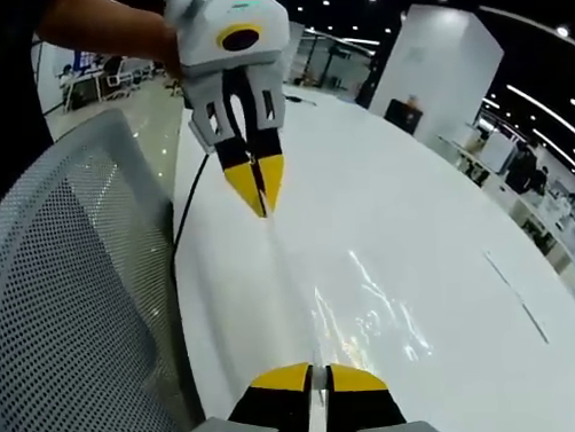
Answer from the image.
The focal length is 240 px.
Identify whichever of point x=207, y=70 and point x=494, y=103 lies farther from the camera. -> point x=494, y=103
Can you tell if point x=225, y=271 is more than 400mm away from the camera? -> no
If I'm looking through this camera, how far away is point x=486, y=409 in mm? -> about 142mm
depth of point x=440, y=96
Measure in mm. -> about 1838mm
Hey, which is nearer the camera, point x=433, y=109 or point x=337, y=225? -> point x=337, y=225
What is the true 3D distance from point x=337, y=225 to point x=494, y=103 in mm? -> about 5159mm
